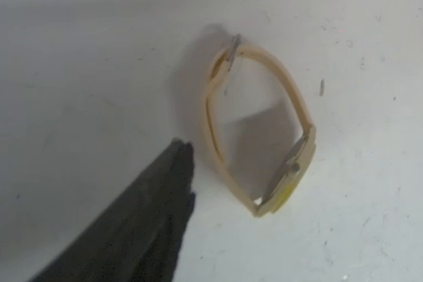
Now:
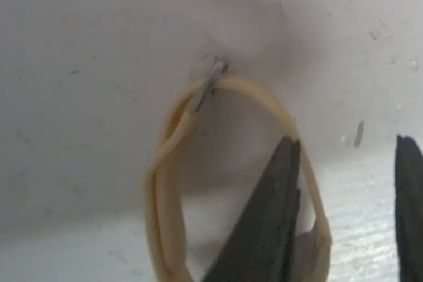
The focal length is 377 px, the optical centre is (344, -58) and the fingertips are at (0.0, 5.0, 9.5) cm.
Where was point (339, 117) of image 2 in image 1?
[308, 77]
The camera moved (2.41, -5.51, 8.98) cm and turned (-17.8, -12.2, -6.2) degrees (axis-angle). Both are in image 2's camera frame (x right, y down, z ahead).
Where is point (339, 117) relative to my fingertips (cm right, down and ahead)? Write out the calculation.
In image 1: (308, 77)
Lens distortion: small
Without the rotation = (308, 77) rotated by (17.8, 12.2, 6.2) degrees = (381, -46)
Disparity in y = -46 − 117 = -163 px
Pixels from centre = -46 − (-58) = 12 px
Depth = (focal length × move down − pixels from centre × move ahead) ÷ disparity = (377 × (-5.51) − 12 × 8.98) ÷ (-163) = (-2077.27 − 107.76) ÷ (-163) = -2185.03 ÷ (-163) = 13.4 cm
Right of the camera ≈ -0.2 cm
Down from the camera ≈ 5.8 cm
Offset = (right, down, depth) − fingertips = (-0.2, 5.8, 13.4) − (0.0, 5.0, 9.5) = (-0.2, 0.8, 3.9) cm
If I closed now, would that point be between the fingertips? no
